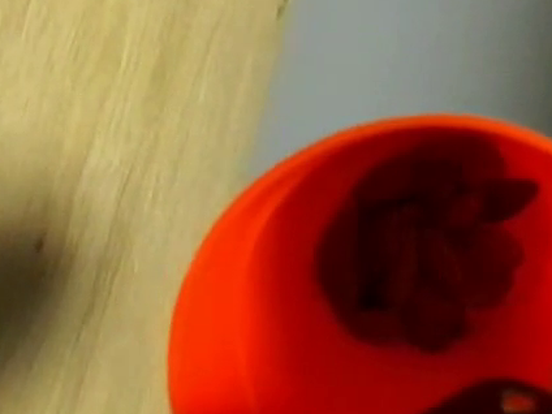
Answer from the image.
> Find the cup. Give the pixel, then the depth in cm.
[267, 356], 20.0 cm
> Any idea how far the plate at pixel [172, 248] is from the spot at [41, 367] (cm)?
No plate in this image.
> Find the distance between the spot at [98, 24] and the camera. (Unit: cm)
37.0 cm.
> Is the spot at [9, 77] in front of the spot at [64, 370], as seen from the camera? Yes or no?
Yes.
